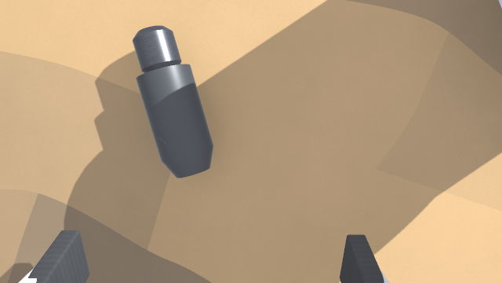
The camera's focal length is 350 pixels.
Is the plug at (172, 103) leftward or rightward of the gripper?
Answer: Left
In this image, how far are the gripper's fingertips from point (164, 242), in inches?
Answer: ~1.1 inches
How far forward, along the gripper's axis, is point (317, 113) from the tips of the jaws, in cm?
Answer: ~2.9 centimeters
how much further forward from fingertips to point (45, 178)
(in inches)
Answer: ~1.0 inches
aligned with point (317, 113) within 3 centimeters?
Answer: Nope
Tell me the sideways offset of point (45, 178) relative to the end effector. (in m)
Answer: 0.065 meters left
